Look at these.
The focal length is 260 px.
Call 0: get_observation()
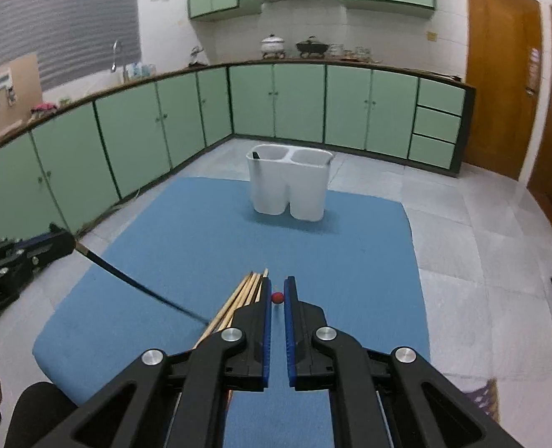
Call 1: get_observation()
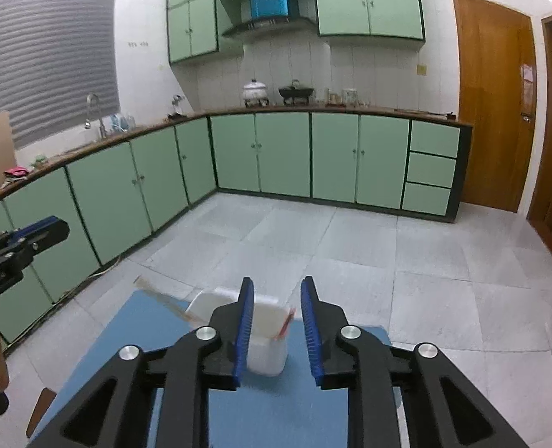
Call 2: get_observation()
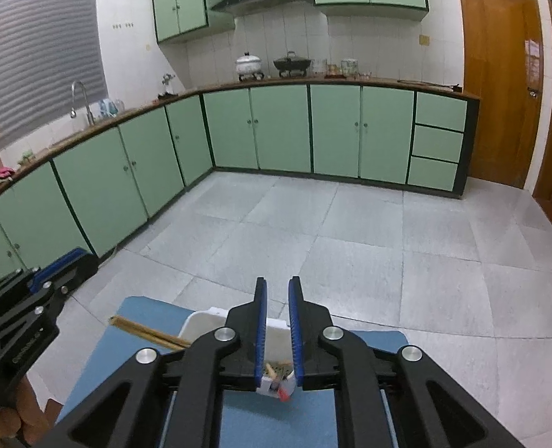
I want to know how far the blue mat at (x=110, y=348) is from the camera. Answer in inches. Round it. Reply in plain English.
Looking through the camera, the blue mat at (x=110, y=348) is about 15 inches away.
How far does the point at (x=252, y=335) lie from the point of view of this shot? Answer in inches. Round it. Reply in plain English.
Looking through the camera, the point at (x=252, y=335) is about 3 inches away.
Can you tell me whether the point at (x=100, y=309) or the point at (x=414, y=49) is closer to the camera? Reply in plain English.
Between the point at (x=100, y=309) and the point at (x=414, y=49), the lens is nearest to the point at (x=100, y=309).
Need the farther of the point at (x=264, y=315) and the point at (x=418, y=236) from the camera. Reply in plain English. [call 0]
Of the point at (x=264, y=315) and the point at (x=418, y=236), the camera is farther from the point at (x=418, y=236).
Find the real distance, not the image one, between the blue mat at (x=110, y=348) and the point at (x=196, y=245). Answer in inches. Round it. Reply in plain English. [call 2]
The straight-line distance between the blue mat at (x=110, y=348) and the point at (x=196, y=245) is 43 inches.
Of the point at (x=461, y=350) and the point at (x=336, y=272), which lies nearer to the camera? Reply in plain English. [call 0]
Of the two, the point at (x=461, y=350) and the point at (x=336, y=272), the one nearest the camera is the point at (x=336, y=272).
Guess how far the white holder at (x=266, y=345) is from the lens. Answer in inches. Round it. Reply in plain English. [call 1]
The white holder at (x=266, y=345) appears at a camera distance of 13 inches.
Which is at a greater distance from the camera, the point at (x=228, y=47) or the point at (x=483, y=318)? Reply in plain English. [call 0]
Of the point at (x=228, y=47) and the point at (x=483, y=318), the one with the larger depth is the point at (x=228, y=47).
